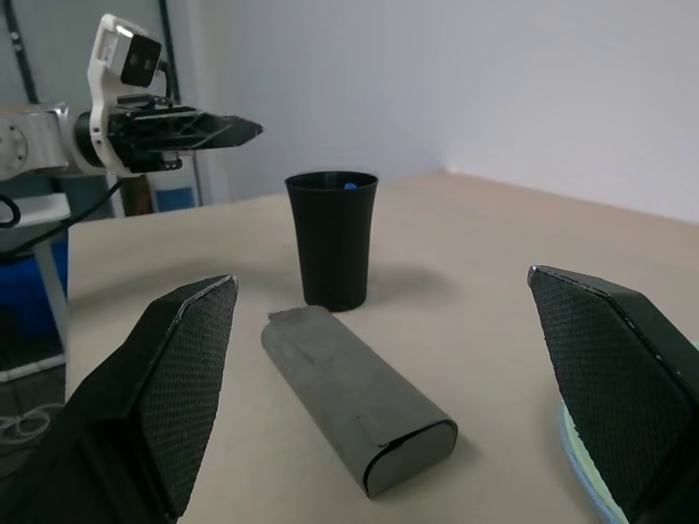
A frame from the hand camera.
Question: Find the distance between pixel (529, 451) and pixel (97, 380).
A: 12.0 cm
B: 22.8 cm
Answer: B

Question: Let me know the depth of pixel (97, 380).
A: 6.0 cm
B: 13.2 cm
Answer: A

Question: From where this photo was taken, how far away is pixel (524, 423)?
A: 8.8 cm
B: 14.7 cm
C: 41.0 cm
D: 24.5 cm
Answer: D

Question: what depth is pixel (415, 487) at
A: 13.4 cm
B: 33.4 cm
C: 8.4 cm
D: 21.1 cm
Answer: D

